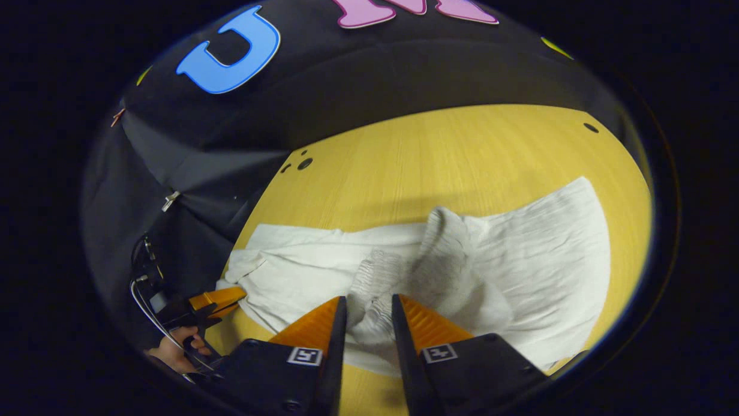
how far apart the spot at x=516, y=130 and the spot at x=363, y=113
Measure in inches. 15.0 inches
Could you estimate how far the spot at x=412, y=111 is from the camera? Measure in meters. 0.453 meters
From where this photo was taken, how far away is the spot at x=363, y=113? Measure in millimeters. 462 millimeters
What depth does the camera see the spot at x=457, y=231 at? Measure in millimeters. 179 millimeters
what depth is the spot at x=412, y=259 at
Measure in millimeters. 200 millimeters
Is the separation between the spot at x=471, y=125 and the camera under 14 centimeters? No
